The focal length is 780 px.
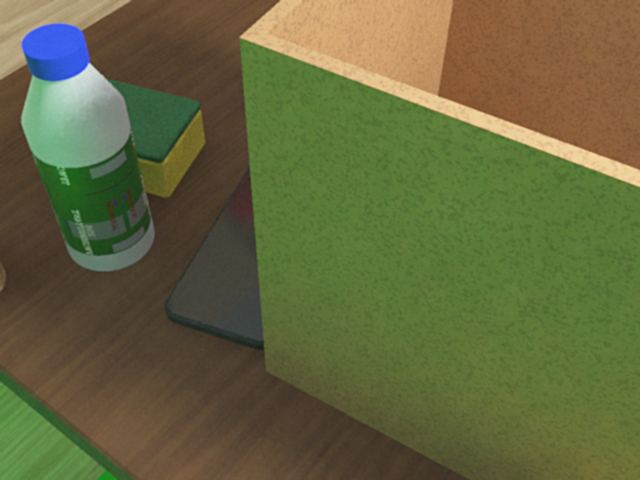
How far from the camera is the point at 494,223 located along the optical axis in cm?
26.2

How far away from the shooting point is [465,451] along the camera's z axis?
37.7 centimetres

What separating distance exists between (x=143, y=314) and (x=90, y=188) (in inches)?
3.24

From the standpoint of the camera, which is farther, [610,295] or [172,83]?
[172,83]

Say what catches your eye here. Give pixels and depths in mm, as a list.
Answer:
- bottle (84, 152): 405 mm

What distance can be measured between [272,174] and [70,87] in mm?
142

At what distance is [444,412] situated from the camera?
1.190ft

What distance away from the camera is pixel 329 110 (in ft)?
0.877

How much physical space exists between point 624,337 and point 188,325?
0.842ft

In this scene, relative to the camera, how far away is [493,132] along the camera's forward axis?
0.236 metres

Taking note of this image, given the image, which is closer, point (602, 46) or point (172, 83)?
point (602, 46)

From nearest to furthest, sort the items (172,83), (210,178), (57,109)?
(57,109), (210,178), (172,83)

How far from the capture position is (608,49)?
41.1 centimetres

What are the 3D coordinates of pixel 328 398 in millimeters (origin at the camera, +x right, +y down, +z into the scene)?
(5, 85, 416)

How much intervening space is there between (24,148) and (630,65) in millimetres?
398

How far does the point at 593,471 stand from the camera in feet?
1.085

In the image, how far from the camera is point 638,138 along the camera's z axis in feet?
1.434

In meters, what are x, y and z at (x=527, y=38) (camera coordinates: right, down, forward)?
(0.115, -0.112, 0.431)
